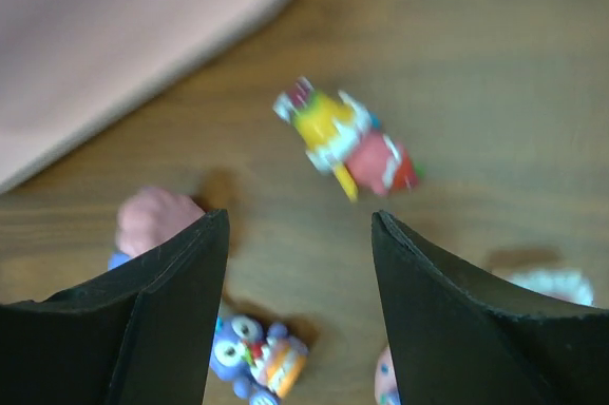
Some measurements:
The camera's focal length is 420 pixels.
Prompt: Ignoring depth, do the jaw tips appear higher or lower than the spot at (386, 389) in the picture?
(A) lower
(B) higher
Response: (B)

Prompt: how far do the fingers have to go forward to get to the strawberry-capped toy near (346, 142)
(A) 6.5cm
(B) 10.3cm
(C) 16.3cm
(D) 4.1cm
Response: (A)

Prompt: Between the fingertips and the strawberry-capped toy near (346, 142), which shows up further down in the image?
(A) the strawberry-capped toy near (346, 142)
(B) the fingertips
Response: (B)

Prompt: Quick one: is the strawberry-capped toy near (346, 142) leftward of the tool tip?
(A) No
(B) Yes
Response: (A)

